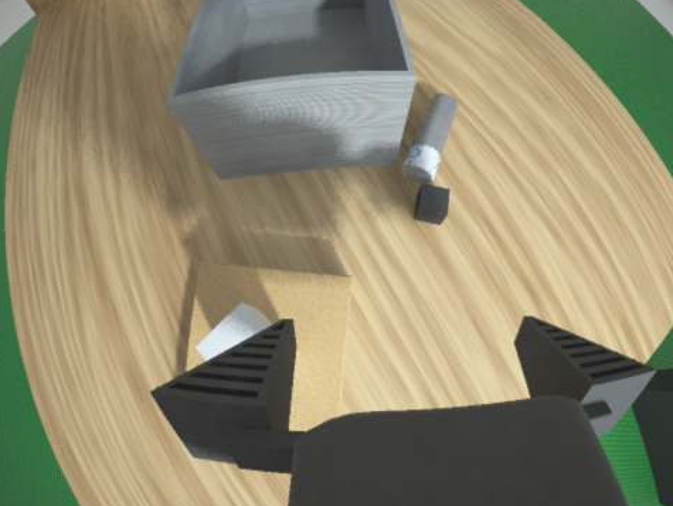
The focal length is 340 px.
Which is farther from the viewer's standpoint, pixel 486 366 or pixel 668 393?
pixel 668 393

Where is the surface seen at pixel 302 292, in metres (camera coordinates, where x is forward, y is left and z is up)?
(0.180, 0.018, -0.021)

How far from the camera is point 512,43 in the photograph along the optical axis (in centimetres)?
26.0

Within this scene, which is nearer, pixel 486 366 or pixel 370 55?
pixel 486 366

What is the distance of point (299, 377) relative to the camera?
0.167 meters

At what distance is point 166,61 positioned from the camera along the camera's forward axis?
26.4 centimetres

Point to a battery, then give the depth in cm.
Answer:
(431, 139), 20.3 cm

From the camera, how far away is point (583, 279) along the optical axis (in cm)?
19.5

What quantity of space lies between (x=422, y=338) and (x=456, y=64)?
0.231 meters

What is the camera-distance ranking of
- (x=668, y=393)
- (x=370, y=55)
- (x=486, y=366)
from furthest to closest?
(x=668, y=393) > (x=370, y=55) > (x=486, y=366)

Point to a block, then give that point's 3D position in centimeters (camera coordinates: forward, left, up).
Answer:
(431, 204), at (19.3, -5.7, 2.9)

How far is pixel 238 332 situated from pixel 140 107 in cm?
23.8

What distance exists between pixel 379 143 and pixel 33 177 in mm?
339

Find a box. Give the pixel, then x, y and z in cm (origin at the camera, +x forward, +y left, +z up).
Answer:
(278, 301), at (17.9, 3.2, -2.6)

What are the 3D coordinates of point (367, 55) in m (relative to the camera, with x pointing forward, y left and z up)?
(0.248, -0.024, 0.166)

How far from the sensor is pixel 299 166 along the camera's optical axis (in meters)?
0.216

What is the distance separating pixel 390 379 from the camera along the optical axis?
0.185m

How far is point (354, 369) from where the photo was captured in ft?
0.614

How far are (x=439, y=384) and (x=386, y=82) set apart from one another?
0.552ft

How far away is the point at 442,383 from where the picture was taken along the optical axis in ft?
0.598

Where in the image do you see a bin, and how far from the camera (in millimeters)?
[296, 33], 260 millimeters
